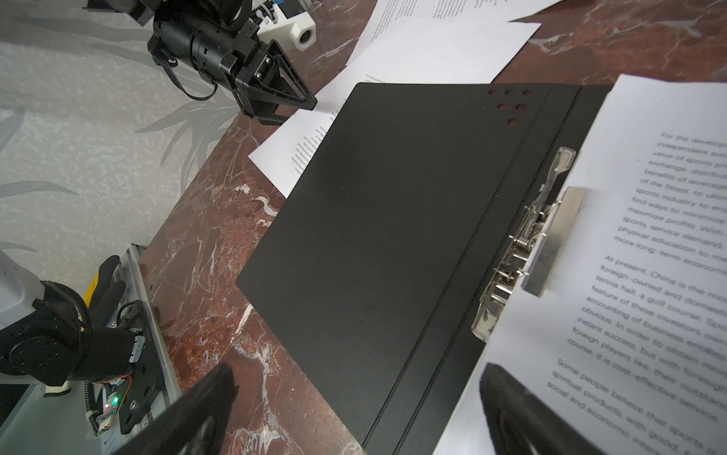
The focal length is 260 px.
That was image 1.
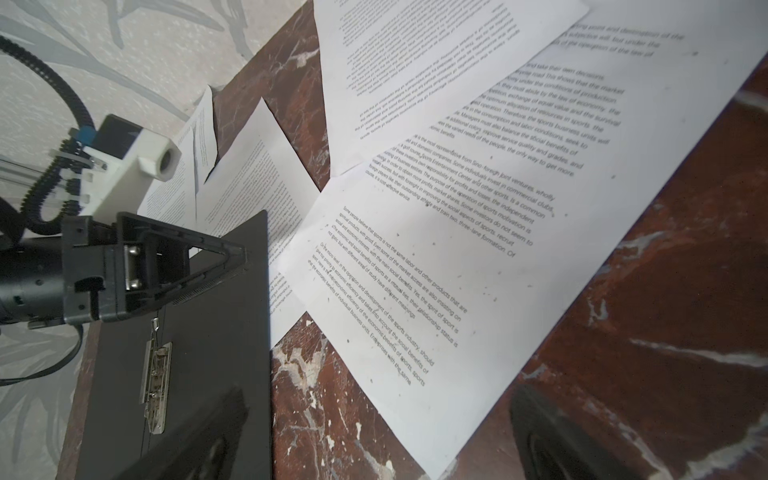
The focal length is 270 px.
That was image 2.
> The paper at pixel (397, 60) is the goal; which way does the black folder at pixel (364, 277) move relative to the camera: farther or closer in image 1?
farther
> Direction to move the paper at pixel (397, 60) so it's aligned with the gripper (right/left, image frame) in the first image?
left
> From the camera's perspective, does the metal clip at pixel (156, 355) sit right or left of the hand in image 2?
left
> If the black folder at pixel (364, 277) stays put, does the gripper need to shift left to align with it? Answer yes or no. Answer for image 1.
no
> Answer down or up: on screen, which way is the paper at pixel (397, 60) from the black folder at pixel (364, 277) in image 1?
up
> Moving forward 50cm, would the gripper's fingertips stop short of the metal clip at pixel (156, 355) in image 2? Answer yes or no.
no
